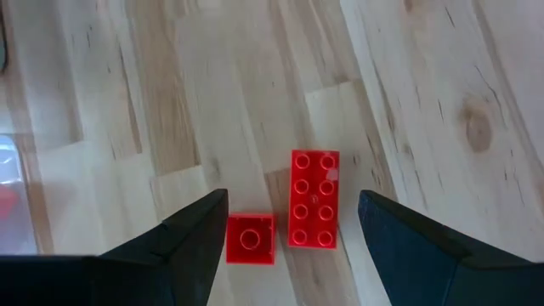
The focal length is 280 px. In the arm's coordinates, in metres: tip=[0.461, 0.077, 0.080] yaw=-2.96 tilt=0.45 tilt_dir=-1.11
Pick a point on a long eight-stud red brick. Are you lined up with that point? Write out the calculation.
Long eight-stud red brick: at (314, 198)
Where the gripper would land: (304, 194)
Gap right in the picture ≈ 0.006 m
Gap up in the picture ≈ -0.003 m
Picture right, in the arm's axes = (cos(yaw), sin(yaw)) = (cos(-2.96), sin(-2.96)) = (-0.984, -0.181)
Picture up, in the arm's axes = (-sin(yaw), cos(yaw)) = (0.181, -0.984)
Move = gap right × picture right + gap up × picture up = 0.006 × (-0.984, -0.181) + (-0.003) × (0.181, -0.984) = (-0.006, 0.002) m
Goal = tip + move = (0.461, 0.077) + (-0.006, 0.002) = (0.455, 0.079) m
Length of the move = √((-0.006)² + 0.002²) = 0.006 m
Lined up (within 0.02 m)? 0.006 < 0.02, so yes
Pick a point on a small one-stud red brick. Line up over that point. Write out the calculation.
Small one-stud red brick: at (251, 240)
Where the gripper would land: (304, 194)
Gap right in the picture ≈ -0.036 m
Gap up in the picture ≈ -0.030 m
Picture right, in the arm's axes = (cos(yaw), sin(yaw)) = (cos(-2.96), sin(-2.96)) = (-0.984, -0.181)
Picture up, in the arm's axes = (-sin(yaw), cos(yaw)) = (0.181, -0.984)
Move = gap right × picture right + gap up × picture up = -0.036 × (-0.984, -0.181) + (-0.030) × (0.181, -0.984) = (0.030, 0.036) m
Goal = tip + move = (0.461, 0.077) + (0.030, 0.036) = (0.491, 0.113) m
Length of the move = √(0.030² + 0.036²) = 0.047 m
Already lined up (within 0.02 m)? 0.047 ≥ 0.02, so no
